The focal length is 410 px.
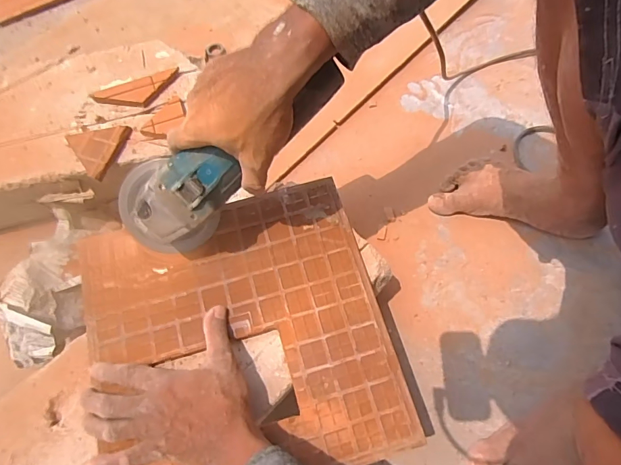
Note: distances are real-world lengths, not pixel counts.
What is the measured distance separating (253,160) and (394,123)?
0.378 m

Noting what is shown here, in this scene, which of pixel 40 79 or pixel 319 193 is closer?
pixel 319 193

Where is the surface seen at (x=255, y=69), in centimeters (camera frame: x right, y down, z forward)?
(-4.1, -12.2, 30.4)

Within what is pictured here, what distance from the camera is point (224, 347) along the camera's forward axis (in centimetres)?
39.2

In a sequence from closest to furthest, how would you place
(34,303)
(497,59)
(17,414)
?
(17,414) → (34,303) → (497,59)

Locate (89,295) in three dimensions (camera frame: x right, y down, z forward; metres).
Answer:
(-0.236, 0.068, 0.436)

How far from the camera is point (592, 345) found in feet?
1.722

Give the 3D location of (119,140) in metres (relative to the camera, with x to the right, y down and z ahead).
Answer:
(-0.240, -0.116, 0.513)

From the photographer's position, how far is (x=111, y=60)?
0.572 m

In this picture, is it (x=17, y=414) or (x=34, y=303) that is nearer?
(x=17, y=414)

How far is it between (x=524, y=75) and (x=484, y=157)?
0.627 feet

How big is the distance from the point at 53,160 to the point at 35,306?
18.1 cm

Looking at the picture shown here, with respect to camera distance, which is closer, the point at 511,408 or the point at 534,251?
the point at 511,408

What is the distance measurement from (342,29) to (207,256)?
0.896 ft

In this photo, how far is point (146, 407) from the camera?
0.371m

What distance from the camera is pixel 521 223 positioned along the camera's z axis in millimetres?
582

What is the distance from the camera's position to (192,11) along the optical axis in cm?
74.5

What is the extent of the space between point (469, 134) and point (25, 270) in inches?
25.16

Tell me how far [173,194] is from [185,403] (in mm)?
185

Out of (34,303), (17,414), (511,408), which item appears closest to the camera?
(17,414)

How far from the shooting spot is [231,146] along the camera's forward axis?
33.8 cm

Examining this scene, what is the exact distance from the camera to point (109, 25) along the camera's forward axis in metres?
0.737

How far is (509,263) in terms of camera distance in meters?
0.568
